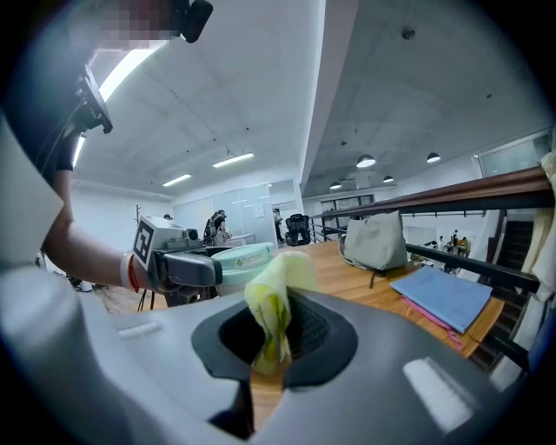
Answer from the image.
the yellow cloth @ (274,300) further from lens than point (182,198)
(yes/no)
no

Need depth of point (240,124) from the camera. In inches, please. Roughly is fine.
113 in

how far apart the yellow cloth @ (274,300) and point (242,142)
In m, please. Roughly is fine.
4.43 m

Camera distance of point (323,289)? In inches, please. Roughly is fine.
14 in

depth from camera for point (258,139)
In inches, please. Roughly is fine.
139 in

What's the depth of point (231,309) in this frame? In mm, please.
67 mm

